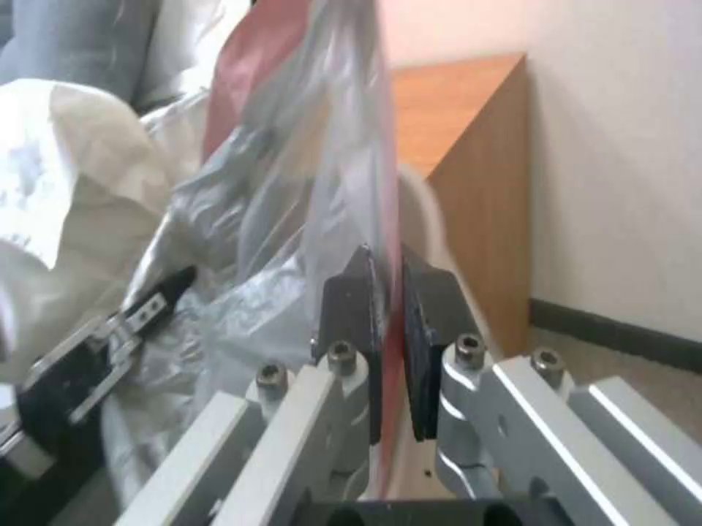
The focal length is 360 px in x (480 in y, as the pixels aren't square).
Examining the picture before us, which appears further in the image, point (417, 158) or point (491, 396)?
point (417, 158)

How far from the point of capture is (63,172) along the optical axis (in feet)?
1.043

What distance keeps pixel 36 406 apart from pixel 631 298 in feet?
2.669

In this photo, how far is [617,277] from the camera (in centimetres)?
63.7

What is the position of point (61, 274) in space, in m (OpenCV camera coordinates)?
(-0.293, 0.009, 0.354)

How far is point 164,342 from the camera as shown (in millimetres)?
235

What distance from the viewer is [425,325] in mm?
101

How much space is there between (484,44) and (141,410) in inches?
25.72

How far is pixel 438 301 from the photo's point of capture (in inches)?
4.23

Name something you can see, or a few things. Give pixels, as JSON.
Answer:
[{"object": "bag", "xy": [391, 241]}]

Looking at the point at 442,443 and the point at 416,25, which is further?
the point at 416,25

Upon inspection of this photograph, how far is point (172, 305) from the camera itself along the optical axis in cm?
24.7

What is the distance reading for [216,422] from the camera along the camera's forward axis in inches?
2.93

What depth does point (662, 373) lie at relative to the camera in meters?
0.639

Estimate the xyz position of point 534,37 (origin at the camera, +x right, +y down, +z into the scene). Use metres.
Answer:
(0.294, -0.272, 0.567)

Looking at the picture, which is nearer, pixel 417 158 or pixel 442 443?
pixel 442 443

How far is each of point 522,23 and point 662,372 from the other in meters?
0.533

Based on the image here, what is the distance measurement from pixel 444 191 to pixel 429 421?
336 millimetres
